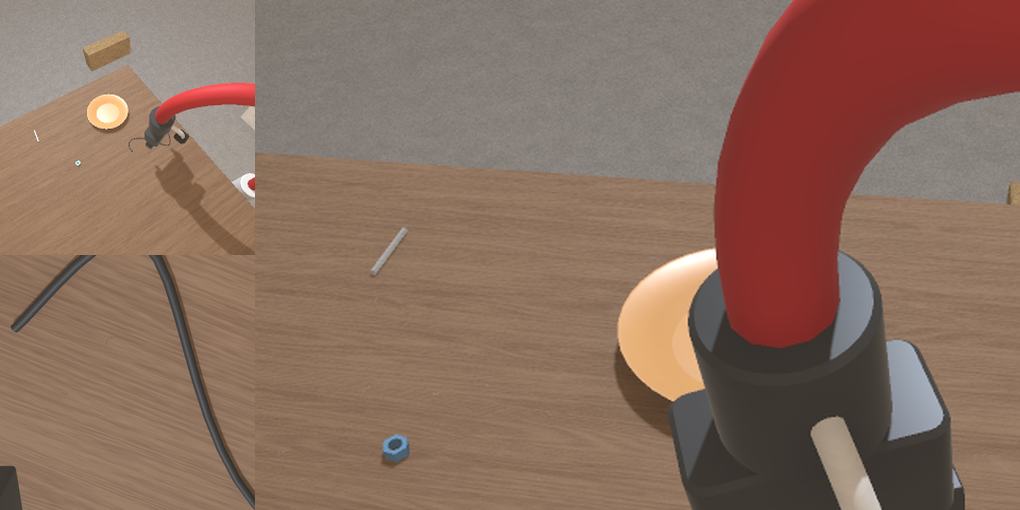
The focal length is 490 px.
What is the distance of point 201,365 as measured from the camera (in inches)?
7.98

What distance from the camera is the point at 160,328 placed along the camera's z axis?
0.200 m

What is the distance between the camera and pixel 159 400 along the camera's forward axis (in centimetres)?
21.5

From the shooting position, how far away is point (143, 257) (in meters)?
0.189

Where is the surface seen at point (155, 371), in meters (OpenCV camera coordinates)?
(0.012, -0.005, 0.209)

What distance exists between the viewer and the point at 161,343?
0.666ft

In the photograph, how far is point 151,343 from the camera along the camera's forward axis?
20.4 centimetres

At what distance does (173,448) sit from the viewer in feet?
0.735

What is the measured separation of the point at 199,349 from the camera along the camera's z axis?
0.200 m

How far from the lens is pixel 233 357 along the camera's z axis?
0.649 ft

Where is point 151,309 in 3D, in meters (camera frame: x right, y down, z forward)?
(0.010, -0.029, 0.197)
